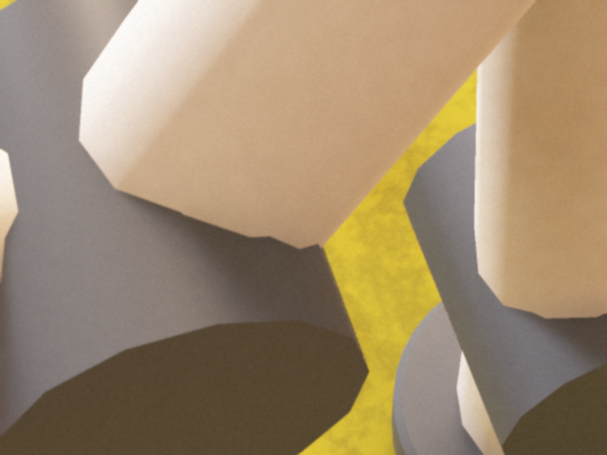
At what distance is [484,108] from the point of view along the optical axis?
600 mm

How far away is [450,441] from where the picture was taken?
818 millimetres

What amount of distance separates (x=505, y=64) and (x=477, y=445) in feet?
0.98

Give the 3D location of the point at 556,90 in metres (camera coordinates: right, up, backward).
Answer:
(0.077, 0.042, -0.547)

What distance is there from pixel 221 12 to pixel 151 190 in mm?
52

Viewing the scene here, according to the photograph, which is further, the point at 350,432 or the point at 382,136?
the point at 350,432

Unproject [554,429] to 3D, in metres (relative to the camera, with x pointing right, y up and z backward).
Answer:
(0.098, -0.079, -0.700)

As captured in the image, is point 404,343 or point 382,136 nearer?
point 382,136

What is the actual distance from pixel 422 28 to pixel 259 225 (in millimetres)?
71

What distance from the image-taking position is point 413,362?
839mm

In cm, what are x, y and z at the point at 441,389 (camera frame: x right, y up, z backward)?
(6.4, -7.5, -83.1)

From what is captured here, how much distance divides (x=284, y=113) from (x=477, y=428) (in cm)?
37.9

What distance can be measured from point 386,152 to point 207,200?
49 millimetres

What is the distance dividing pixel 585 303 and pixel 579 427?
0.07 m

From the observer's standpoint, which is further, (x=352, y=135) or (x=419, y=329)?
(x=419, y=329)

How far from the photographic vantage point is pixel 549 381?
669 millimetres

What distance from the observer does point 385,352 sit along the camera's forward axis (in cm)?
88.1

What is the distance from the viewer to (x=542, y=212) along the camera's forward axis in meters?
0.61

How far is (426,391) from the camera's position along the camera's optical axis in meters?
0.83

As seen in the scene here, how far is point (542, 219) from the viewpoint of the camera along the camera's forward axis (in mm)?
617

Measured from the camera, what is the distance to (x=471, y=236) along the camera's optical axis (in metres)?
0.71
